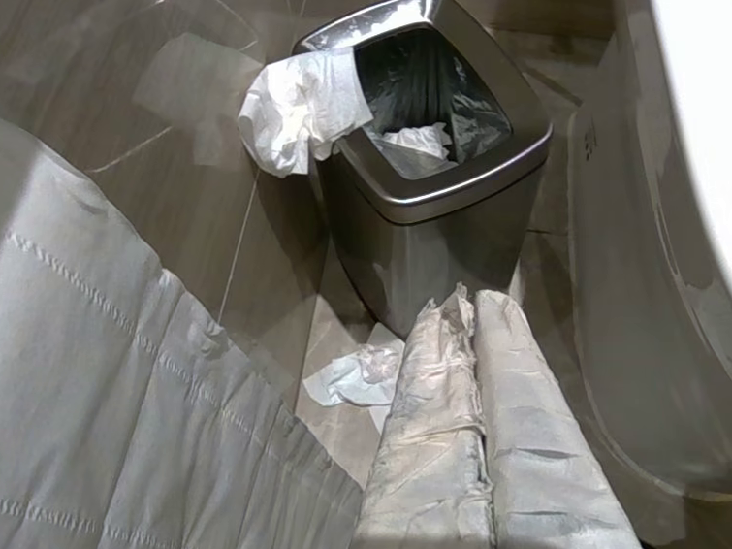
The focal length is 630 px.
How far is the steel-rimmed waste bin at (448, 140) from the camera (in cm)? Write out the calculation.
Real span: about 22.5 cm
Edges: (320, 202), (537, 99)
Span in the image = sqrt((537 - 320)^2 + (202 - 99)^2) = 240 px
Depth = focal length * real span / span in the image = 630 * 22.5 / 240 = 59.1 cm
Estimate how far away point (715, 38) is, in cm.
41.4
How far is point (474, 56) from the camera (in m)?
0.593
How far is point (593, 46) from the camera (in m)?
0.985
